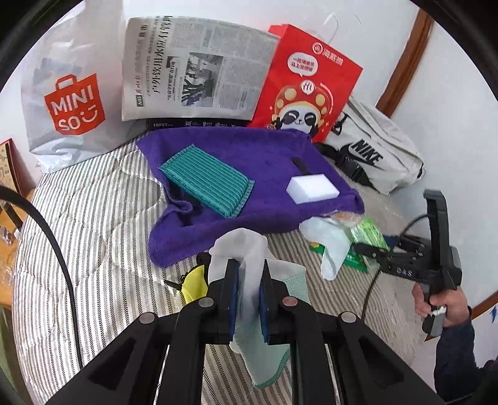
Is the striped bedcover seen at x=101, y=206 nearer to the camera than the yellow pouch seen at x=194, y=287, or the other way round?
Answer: The yellow pouch.
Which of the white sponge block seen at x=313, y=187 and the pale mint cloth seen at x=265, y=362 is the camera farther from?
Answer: The white sponge block.
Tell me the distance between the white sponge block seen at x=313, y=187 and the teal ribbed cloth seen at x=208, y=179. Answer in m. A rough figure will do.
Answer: ~0.17 metres.
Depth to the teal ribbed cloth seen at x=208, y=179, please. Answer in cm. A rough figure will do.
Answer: ~24 centimetres.
